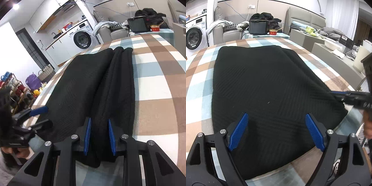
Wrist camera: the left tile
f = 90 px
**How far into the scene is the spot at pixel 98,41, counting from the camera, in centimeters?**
Depth: 205.2 cm.

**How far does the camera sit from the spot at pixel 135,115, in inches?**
That's 5.0 in.

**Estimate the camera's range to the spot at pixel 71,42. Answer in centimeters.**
The spot at pixel 71,42 sits about 231.0 cm away.

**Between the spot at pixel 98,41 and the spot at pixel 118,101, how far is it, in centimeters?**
Around 235.3 cm.

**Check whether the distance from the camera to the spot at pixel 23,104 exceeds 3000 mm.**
No

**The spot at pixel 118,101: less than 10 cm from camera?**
No

